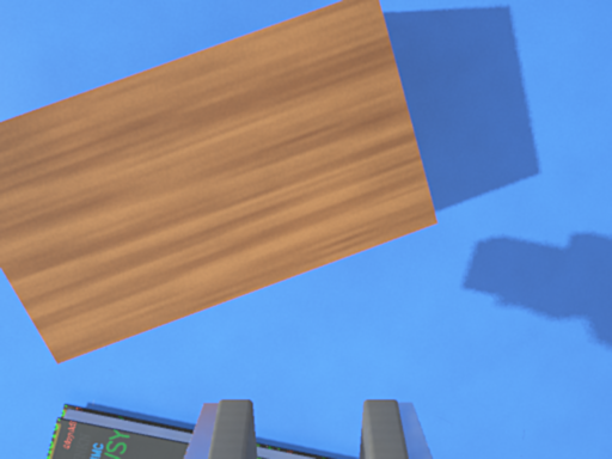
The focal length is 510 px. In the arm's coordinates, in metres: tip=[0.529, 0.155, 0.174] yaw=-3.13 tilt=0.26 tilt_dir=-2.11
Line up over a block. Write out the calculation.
Block: pixel (208, 178)
Where the gripper would land: (274, 273)
Gap right in the picture ≈ -0.020 m
Gap up in the picture ≈ 0.051 m
Picture right, in the arm's axes = (cos(yaw), sin(yaw)) = (cos(-3.13), sin(-3.13)) = (-1.000, -0.012)
Picture up, in the arm's axes = (-sin(yaw), cos(yaw)) = (0.012, -1.000)
Move = gap right × picture right + gap up × picture up = -0.020 × (-1.000, -0.012) + 0.051 × (0.012, -1.000) = (0.021, -0.051) m
New position = tip + move = (0.529, 0.155) + (0.021, -0.051) = (0.550, 0.104) m
Distance to move = √(0.021² + (-0.051)²) = 0.055 m
Already lined up (within 0.02 m)? 0.055 ≥ 0.02, so no
